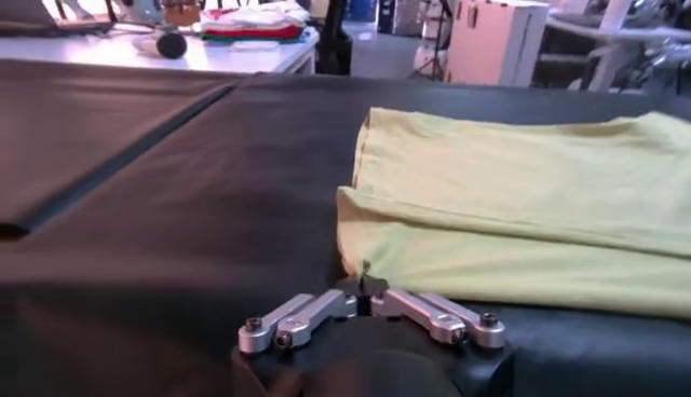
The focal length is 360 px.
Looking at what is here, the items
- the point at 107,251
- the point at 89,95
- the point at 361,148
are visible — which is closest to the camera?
the point at 107,251

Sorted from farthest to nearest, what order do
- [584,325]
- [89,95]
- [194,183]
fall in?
[89,95], [194,183], [584,325]

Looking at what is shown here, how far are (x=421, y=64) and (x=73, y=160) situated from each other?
3895mm

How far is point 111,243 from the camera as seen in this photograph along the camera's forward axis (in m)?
0.274

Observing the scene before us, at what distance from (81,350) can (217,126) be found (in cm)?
32.0

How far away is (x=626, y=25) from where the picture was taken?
130.7 centimetres

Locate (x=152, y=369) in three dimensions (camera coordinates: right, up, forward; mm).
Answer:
(-119, -104, 216)

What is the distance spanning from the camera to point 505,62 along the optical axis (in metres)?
1.209

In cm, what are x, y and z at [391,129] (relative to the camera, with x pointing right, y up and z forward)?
(5.7, 8.8, 44.8)

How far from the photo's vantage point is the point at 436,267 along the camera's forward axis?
26.8 cm

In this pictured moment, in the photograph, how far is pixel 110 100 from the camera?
559 mm

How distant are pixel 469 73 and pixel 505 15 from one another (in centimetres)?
37.3

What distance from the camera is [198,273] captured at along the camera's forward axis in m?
0.251

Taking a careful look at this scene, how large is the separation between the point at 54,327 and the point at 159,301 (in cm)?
6.6

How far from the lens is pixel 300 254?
0.893 ft

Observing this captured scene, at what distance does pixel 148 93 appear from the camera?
0.597 m

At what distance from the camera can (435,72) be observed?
350.4 cm

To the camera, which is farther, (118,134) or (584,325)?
(118,134)

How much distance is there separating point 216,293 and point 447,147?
0.300 m

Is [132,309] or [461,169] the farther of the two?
[461,169]

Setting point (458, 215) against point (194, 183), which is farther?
point (194, 183)

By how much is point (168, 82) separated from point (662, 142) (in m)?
0.764

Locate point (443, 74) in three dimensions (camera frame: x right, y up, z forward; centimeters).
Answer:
(98.1, 125.4, 356.1)
